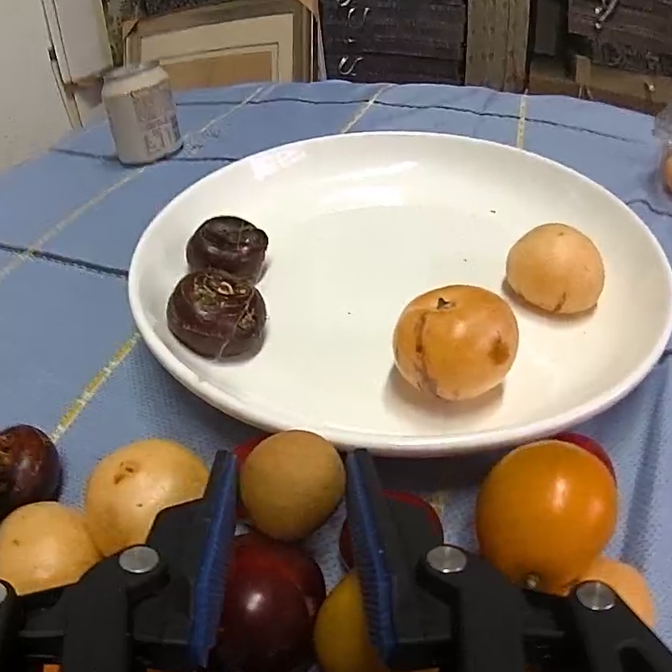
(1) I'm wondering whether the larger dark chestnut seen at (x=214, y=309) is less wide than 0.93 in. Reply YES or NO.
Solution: NO
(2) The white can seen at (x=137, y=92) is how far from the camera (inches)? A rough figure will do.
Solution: I'd estimate 15 in.
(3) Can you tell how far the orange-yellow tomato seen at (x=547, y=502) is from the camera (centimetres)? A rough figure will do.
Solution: I'd estimate 10 cm.
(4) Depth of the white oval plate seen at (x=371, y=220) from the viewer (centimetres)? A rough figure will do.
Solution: Approximately 28 cm.
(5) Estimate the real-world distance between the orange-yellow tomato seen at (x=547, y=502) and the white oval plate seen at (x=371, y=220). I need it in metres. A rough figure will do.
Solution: Straight line: 0.21 m.
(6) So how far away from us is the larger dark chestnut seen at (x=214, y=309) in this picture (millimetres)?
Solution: Roughly 194 mm.
